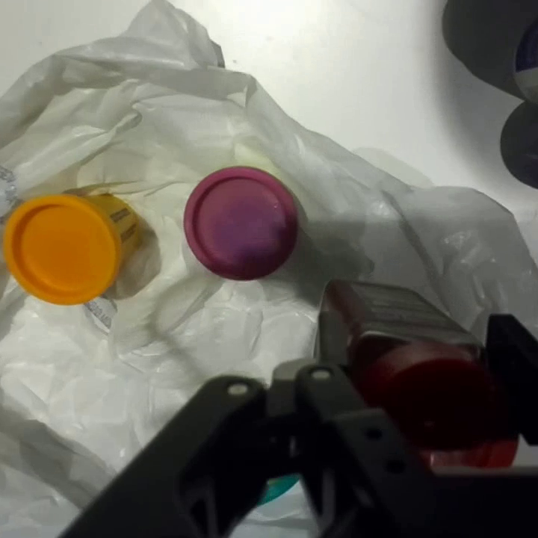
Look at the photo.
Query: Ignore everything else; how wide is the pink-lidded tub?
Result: 5.0 cm
